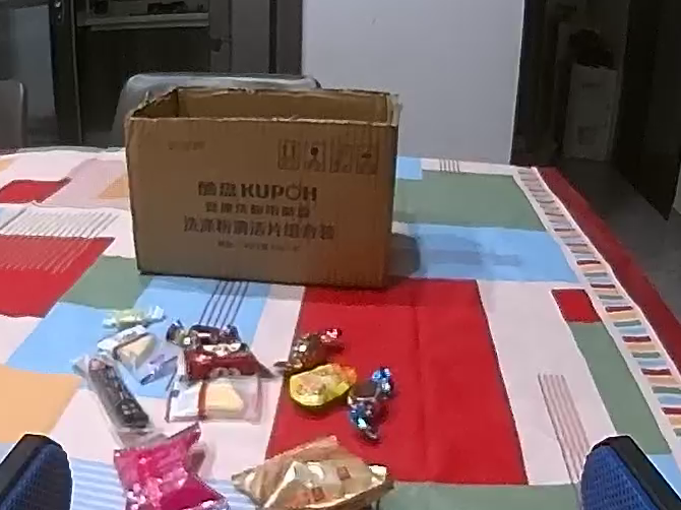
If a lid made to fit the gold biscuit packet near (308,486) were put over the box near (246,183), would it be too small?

yes

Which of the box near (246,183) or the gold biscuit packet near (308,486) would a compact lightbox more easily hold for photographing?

the gold biscuit packet

